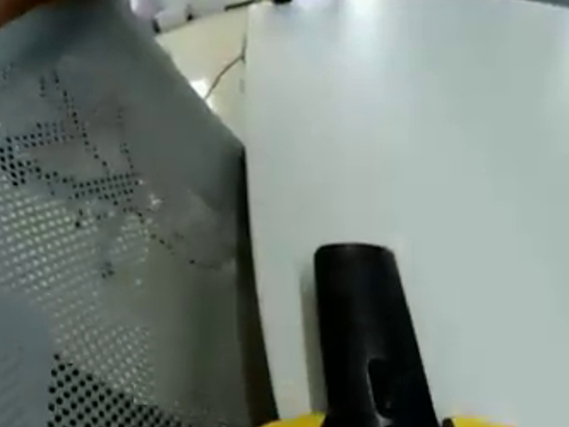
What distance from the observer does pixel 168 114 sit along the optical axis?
0.673 feet

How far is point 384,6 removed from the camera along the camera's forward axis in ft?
1.702

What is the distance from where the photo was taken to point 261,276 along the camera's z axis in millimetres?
171

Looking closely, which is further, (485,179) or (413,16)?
(413,16)

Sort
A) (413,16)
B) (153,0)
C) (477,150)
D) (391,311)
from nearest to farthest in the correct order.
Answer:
(391,311) < (477,150) < (413,16) < (153,0)

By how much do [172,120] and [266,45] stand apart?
262 mm

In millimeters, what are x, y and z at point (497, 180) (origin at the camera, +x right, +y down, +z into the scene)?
(126, -22, 190)

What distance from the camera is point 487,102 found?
0.846ft

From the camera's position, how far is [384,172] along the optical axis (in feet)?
0.691

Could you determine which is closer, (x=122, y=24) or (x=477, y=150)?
(x=122, y=24)

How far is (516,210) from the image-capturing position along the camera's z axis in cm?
17.2

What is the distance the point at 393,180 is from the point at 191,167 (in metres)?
0.119

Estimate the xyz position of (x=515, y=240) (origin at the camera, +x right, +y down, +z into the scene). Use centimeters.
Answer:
(11.6, 1.3, 15.8)

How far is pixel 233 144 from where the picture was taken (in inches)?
10.02

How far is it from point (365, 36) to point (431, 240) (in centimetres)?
32.4

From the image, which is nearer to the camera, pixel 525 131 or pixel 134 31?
pixel 134 31

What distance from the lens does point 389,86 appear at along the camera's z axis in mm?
292

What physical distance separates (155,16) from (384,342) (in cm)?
474.8

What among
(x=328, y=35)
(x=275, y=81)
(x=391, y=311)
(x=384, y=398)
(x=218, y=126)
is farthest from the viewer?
(x=328, y=35)

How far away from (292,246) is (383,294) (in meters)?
0.064

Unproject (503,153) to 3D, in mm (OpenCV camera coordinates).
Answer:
(142, -43, 208)

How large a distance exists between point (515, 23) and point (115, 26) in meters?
0.569

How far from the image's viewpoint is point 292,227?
19.1 centimetres
